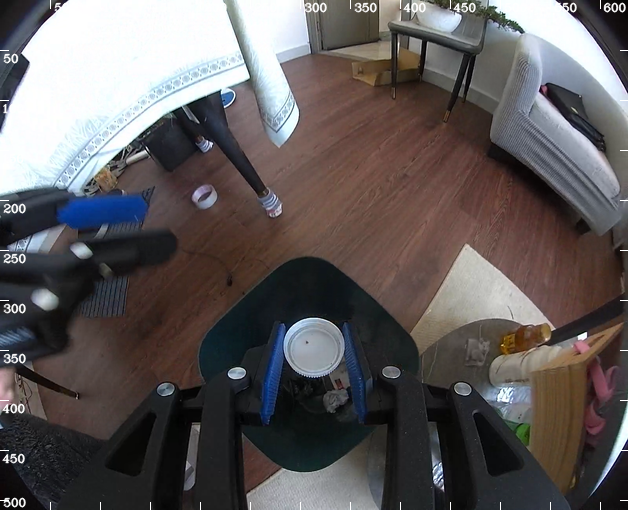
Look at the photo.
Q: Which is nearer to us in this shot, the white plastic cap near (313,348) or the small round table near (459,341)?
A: The white plastic cap
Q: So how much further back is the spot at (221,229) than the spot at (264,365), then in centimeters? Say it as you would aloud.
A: Sixty-one centimetres
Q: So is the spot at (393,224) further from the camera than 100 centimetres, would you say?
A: No
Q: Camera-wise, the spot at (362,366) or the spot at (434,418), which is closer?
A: The spot at (434,418)
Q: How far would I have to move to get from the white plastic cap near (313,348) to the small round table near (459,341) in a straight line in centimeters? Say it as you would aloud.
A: Thirty-nine centimetres
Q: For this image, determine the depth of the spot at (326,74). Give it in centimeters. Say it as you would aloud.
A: One hundred seventeen centimetres
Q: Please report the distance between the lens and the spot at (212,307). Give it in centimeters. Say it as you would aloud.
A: Fifty-nine centimetres
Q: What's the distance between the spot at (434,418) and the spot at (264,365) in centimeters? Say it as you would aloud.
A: Seven centimetres
